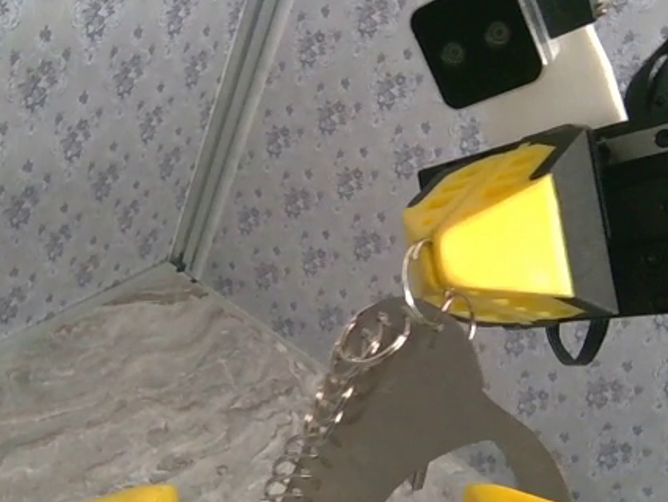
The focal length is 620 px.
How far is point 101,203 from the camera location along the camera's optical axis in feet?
2.379

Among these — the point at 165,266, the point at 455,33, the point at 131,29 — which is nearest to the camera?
the point at 455,33

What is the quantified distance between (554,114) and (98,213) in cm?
61.2

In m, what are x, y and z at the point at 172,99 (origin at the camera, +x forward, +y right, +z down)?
(0.740, -0.194, -0.179)

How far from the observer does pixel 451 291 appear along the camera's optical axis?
17.1cm

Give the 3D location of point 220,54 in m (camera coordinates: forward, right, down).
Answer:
(0.777, -0.141, -0.244)

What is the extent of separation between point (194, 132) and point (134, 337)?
279mm

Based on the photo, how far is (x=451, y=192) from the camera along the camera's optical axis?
0.200 metres

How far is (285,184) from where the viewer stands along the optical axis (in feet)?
2.827

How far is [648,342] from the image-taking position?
0.714 metres

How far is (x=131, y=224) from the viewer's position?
0.803m

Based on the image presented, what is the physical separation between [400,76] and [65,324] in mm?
499

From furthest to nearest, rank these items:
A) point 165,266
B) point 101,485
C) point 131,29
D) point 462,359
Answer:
point 165,266, point 131,29, point 101,485, point 462,359

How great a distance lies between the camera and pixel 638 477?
76.6cm

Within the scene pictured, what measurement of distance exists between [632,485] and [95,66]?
79.4 centimetres

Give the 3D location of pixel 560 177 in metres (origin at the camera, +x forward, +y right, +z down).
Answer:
(0.178, 0.064, -0.021)

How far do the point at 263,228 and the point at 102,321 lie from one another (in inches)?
10.41

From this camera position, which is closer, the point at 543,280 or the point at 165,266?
the point at 543,280

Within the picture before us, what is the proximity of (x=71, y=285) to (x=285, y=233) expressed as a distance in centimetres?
29.7

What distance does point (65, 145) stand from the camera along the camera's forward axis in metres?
0.621

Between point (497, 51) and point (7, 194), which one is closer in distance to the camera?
point (497, 51)

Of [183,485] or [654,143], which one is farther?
[183,485]

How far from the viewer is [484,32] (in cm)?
22.4
